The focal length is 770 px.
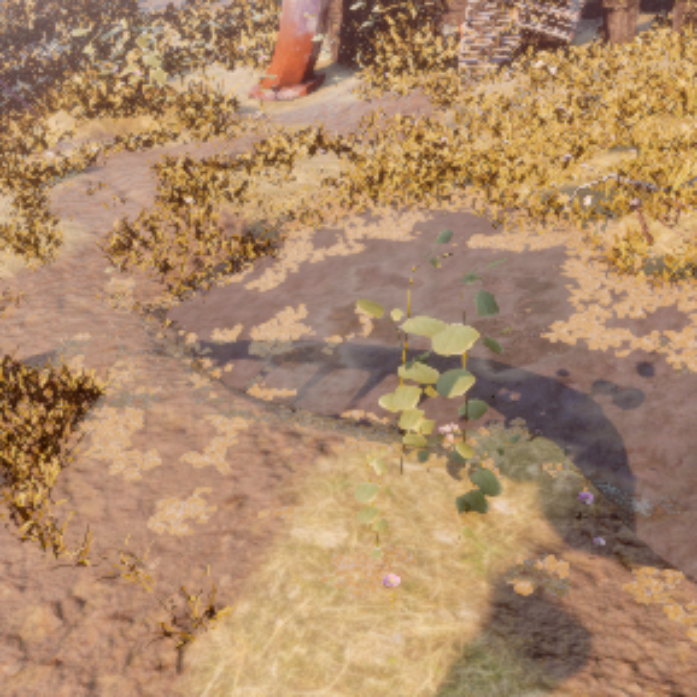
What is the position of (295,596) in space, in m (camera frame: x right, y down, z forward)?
(-0.58, 2.70, 7.97)

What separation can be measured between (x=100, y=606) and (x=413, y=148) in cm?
1584

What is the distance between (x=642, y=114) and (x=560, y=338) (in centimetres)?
934

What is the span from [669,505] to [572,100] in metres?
14.9

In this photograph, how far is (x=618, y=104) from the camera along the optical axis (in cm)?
2055

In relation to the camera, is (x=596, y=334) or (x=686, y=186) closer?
(x=596, y=334)

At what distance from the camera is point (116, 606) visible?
26.6 ft

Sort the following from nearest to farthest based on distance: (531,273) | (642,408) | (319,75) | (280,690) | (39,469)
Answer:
(280,690) → (39,469) → (642,408) → (531,273) → (319,75)

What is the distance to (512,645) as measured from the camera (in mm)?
7368

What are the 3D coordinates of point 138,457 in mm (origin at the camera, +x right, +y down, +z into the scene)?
(-2929, 1550, 10472)

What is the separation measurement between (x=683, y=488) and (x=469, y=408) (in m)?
2.86

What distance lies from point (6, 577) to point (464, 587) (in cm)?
537

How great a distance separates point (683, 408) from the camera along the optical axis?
10.8 metres

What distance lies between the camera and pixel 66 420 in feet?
36.3

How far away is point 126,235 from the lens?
1742 cm

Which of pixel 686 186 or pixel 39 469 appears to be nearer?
pixel 39 469

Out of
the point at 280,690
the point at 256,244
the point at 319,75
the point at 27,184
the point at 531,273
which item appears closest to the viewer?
the point at 280,690

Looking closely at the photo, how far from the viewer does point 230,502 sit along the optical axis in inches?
373

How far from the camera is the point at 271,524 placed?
9046 mm

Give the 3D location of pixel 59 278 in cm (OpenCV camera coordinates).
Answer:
(-608, -136, 1624)

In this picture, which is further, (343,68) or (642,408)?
(343,68)

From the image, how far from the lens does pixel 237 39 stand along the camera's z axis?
33018 mm

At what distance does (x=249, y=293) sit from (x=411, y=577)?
28.6ft
